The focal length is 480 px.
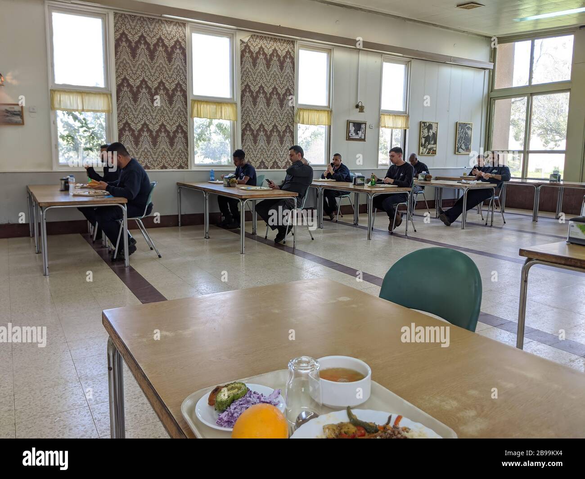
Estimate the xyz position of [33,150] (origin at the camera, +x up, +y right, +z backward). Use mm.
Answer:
(1256, -3668, -6773)

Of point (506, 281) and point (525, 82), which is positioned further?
point (525, 82)

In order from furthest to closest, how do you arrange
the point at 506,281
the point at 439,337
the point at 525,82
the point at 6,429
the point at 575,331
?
the point at 525,82, the point at 506,281, the point at 575,331, the point at 6,429, the point at 439,337

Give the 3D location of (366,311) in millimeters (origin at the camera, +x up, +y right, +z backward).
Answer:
(-244, 252, -1628)

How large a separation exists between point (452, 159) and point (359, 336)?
35.4ft

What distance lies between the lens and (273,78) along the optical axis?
27.8 ft

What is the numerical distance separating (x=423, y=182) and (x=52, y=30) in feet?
21.1

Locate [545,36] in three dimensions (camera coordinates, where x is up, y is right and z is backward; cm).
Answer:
(446, 556, -1052)

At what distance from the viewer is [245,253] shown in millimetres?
5941

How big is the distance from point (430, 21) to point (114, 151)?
777 cm

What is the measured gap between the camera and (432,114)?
10.7m

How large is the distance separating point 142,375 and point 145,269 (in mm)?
4091

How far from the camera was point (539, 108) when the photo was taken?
1080 centimetres

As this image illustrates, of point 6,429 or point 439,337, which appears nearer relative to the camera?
point 439,337

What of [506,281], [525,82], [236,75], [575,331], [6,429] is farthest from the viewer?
[525,82]

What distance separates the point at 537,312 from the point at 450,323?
2.68 meters

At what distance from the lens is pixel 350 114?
31.3 ft

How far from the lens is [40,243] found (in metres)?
6.10

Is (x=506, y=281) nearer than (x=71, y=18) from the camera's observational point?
Yes

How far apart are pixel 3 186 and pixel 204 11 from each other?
402 cm

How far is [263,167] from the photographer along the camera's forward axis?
8.61 metres

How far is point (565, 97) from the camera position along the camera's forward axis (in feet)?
33.9

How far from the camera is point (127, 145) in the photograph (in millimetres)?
7352
